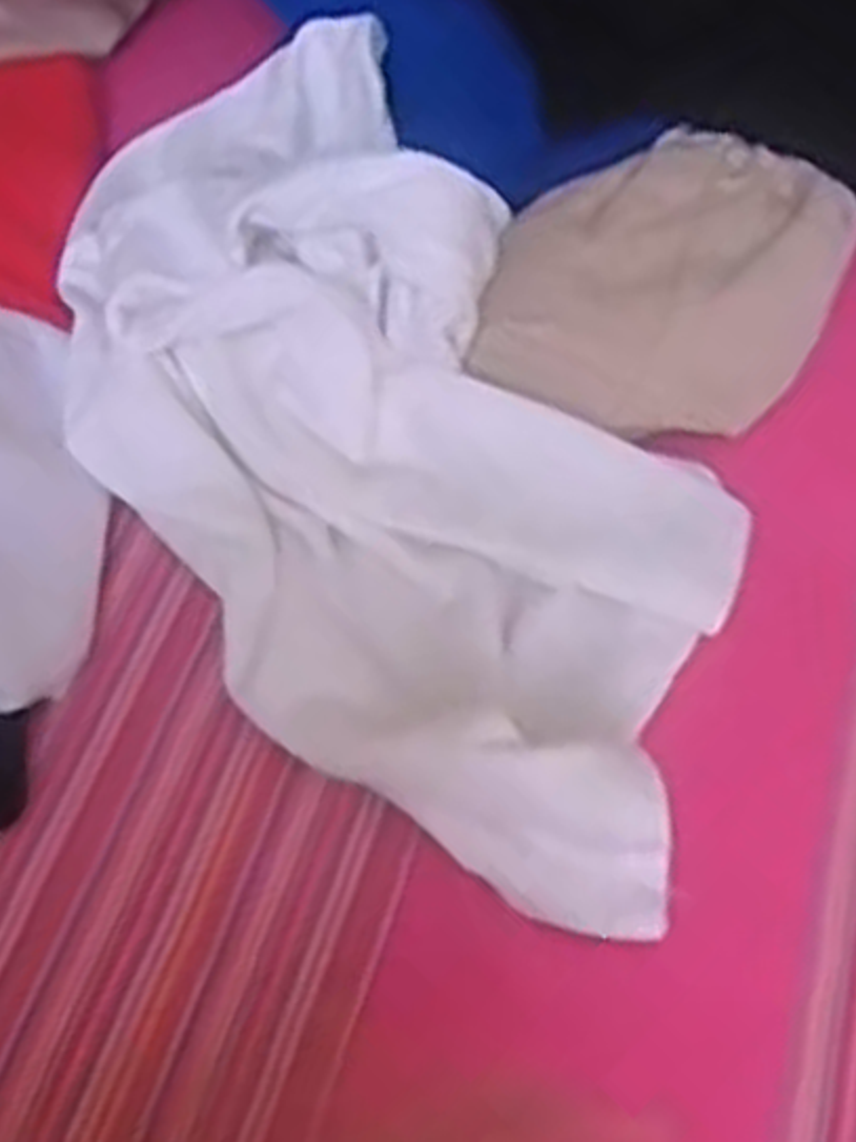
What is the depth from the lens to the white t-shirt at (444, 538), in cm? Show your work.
Edge pixels: (93, 180), (664, 930)
Real span parallel to the image plane ≈ 32.7 cm
Span in the image = √((664 − 93)² + (930 − 180)²) = 943 px
Focal length ≈ 1610 px
Distance from the camera = focal length × real span ÷ span in the image = 1610 × 32.7 ÷ 943 = 55.8 cm
